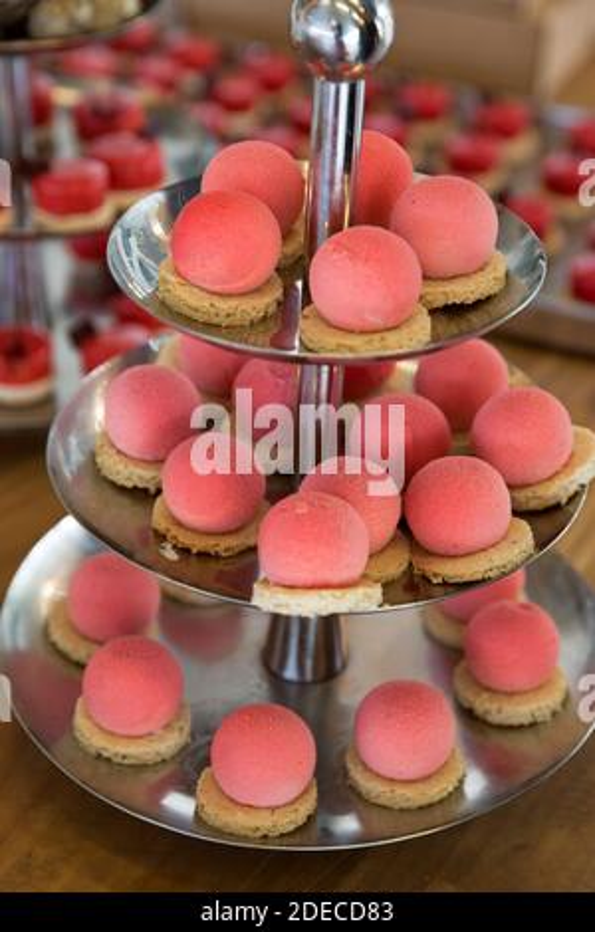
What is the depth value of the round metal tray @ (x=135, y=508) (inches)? 31.7 inches
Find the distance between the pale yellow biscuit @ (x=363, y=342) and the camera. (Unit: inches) 28.8 inches
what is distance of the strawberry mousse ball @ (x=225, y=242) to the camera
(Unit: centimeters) 74.0 centimeters
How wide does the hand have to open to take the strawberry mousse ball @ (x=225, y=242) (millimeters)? 36 millimeters
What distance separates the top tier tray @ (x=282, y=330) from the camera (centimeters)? 74.5 centimeters
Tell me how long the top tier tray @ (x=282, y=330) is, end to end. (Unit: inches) 5.6 inches
